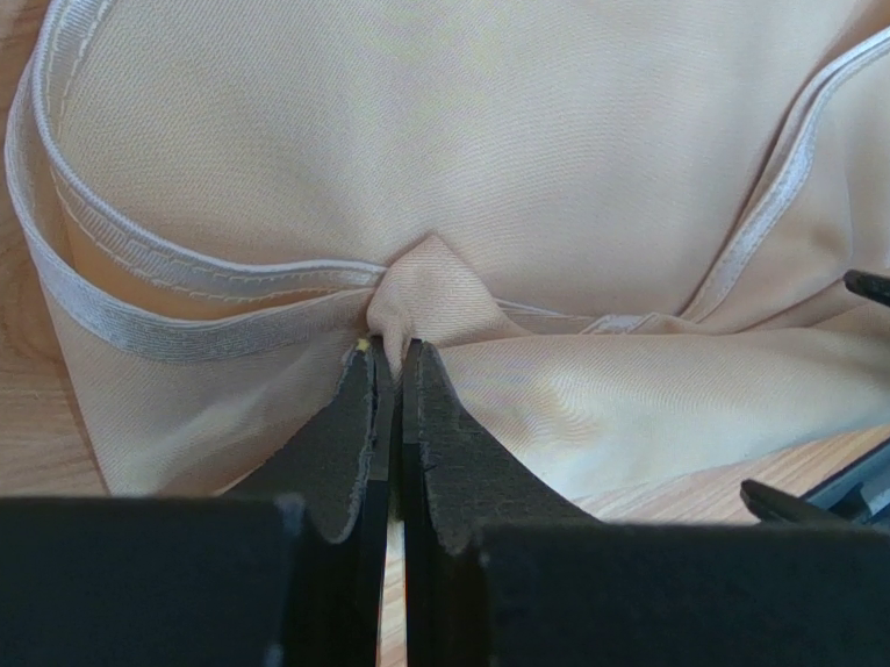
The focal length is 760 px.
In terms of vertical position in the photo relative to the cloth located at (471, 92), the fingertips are further down.
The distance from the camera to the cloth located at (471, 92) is 0.156 metres.
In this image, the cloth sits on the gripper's right.
